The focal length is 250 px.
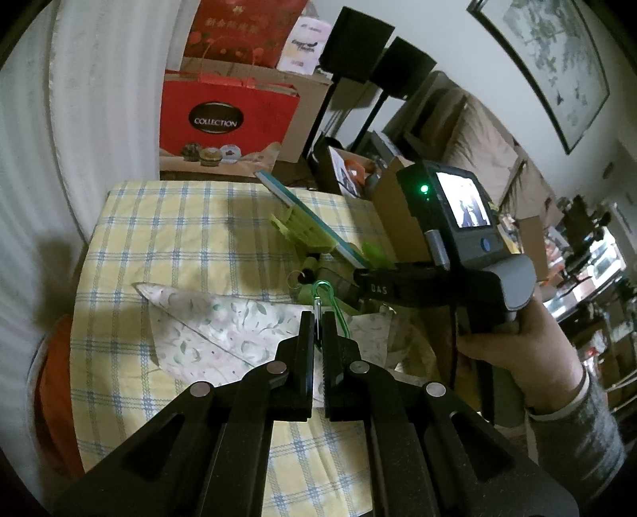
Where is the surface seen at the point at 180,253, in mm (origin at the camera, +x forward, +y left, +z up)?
(219, 135, 3)

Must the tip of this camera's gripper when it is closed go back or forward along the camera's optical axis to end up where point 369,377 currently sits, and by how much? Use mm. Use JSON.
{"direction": "back", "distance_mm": 59}

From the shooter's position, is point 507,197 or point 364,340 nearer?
point 364,340

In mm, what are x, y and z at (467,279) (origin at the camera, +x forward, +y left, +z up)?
(125, -89, -13)

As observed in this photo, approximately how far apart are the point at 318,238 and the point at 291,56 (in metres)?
0.49

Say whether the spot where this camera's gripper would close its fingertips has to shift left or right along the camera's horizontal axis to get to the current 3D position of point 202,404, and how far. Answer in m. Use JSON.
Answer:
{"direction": "left", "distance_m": 0.034}

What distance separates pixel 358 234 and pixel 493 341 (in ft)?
0.77

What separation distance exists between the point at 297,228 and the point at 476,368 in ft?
0.76

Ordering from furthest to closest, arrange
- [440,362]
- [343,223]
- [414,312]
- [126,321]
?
[343,223] → [414,312] → [440,362] → [126,321]

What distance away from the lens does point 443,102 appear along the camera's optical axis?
2.632 feet

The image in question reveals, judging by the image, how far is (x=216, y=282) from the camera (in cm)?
21.8

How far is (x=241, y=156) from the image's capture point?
0.52 metres

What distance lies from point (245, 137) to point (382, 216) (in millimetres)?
347

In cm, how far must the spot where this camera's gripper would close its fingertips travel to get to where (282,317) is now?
8.5

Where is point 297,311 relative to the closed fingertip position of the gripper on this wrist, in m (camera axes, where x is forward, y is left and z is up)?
(0.084, 0.016, -0.014)

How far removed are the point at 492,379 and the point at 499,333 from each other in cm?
3.8

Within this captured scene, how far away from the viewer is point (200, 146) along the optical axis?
0.46m

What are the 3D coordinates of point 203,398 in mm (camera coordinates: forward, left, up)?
(62, 35, -45)

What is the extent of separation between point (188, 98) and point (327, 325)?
493mm

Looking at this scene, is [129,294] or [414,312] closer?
[129,294]

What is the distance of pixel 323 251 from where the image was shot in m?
0.28

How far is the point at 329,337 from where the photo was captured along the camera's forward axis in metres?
0.10

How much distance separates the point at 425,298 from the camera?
0.483ft

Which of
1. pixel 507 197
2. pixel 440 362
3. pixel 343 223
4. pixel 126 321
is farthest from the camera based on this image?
pixel 507 197

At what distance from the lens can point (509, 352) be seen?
4.47 inches

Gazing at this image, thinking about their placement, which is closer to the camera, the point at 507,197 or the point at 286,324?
the point at 286,324

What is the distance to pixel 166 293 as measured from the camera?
180 millimetres
